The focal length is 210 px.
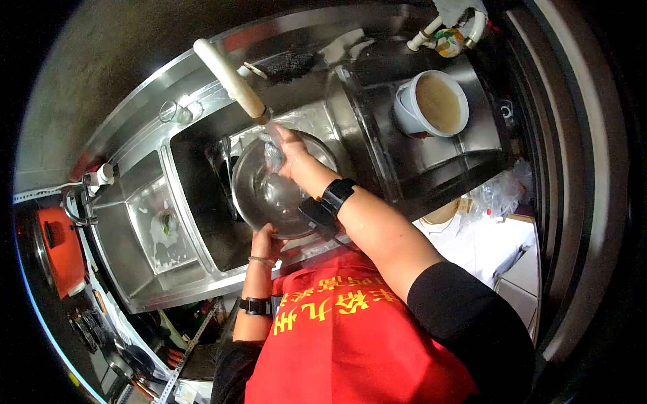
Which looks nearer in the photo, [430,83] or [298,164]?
[298,164]

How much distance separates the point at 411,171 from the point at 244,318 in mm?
794

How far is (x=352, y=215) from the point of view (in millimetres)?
308

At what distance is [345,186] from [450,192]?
0.44m

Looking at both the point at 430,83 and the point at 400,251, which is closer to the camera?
the point at 400,251

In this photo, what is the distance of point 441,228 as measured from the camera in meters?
1.05

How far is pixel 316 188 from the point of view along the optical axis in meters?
0.34

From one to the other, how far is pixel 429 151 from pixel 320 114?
1.596 feet

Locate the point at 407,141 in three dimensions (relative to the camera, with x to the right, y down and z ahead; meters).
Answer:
(0.329, -0.227, 0.805)

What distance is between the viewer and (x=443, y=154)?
2.681 ft

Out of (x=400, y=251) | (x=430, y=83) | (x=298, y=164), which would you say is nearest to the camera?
(x=400, y=251)

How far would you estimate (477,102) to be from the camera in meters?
0.73

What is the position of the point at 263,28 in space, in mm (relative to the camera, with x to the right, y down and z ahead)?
(-145, -372, 329)

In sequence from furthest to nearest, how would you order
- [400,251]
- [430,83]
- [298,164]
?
[430,83] → [298,164] → [400,251]

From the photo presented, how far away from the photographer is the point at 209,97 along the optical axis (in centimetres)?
43.4

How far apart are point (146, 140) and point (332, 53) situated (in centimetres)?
60.9

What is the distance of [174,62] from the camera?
0.28 m

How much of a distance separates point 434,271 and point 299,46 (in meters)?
0.55

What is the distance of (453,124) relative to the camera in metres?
0.61

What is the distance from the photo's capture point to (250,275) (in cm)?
38.2

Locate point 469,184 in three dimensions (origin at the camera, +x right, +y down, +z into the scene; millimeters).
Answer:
(464, -39, 570)

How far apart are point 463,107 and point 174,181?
3.195 feet
